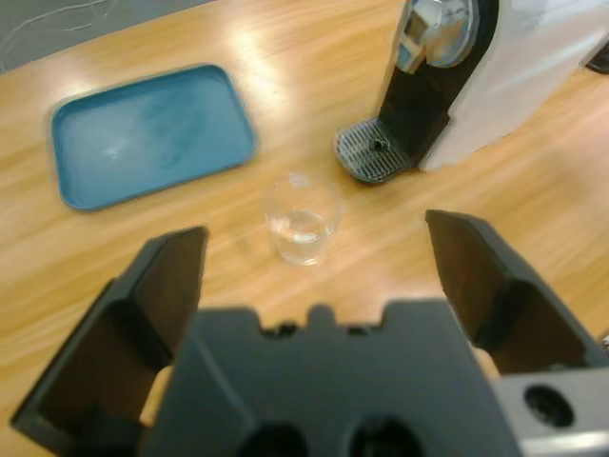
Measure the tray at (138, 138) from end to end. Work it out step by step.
True size: about 23.6 cm
Edge pixels: (56, 163), (241, 106)
Size in the image = sqrt((241 - 56)^2 + (163 - 106)^2) = 194 px
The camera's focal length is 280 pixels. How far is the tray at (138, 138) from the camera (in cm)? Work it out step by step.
Depth = focal length * true size / size in the image = 280 * 23.6 / 194 = 34.1 cm
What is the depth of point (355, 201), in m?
0.354
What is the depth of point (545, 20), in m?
0.199
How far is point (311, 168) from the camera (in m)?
0.365
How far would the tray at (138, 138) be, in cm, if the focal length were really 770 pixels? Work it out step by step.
Depth = focal length * true size / size in the image = 770 * 23.6 / 194 = 93.7 cm
